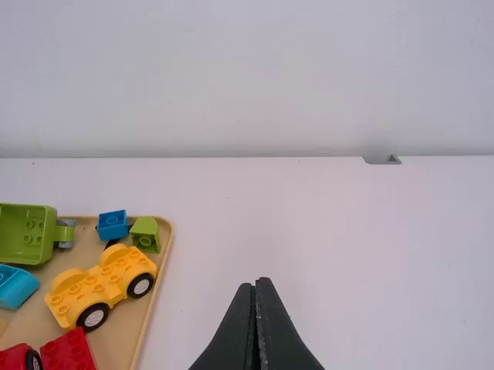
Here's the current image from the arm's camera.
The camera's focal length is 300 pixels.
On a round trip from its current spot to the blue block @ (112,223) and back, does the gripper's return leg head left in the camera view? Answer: No
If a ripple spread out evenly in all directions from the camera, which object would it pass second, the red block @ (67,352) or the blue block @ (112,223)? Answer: The blue block
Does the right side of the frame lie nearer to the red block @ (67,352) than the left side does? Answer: No
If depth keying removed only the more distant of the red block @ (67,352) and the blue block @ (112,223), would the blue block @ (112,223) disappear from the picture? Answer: Yes
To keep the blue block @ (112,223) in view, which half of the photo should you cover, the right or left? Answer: Right
